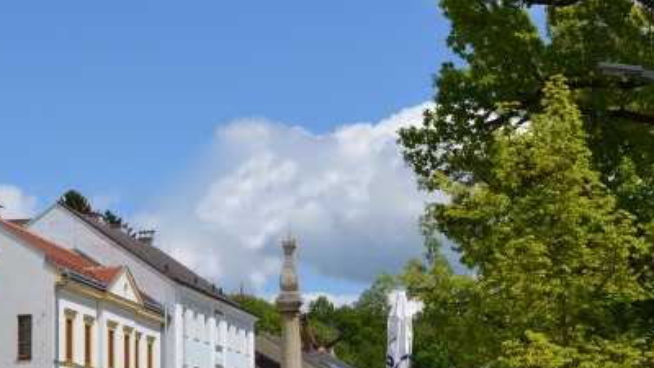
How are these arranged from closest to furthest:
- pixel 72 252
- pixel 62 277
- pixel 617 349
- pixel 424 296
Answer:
pixel 617 349 < pixel 424 296 < pixel 62 277 < pixel 72 252

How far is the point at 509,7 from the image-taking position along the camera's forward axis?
29162 mm

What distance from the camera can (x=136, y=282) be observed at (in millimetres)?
71217

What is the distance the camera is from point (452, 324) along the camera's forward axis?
27.6 m

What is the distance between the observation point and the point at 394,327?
109ft

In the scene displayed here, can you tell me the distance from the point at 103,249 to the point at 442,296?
43.4 m

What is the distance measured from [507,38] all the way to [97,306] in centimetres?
3603

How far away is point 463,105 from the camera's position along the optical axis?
99.1 feet

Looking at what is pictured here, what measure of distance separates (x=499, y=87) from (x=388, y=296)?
5757mm

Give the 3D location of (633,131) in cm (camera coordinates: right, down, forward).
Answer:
(623, -107, 2894)

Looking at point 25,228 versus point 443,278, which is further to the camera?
point 25,228

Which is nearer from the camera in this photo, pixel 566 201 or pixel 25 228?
pixel 566 201

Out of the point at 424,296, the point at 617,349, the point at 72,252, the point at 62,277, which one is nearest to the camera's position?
the point at 617,349

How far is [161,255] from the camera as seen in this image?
7923 centimetres

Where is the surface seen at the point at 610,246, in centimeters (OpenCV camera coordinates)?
(512, 112, 2566)

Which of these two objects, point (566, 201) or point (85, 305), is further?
point (85, 305)

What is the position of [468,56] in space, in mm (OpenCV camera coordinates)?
(3001, -2706, 30386)

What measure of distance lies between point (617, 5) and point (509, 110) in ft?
9.61

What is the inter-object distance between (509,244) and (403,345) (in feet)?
27.6

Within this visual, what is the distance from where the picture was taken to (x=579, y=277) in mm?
25247

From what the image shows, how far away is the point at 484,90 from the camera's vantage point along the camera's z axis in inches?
1169

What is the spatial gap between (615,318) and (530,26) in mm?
6578

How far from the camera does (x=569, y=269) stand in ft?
83.3
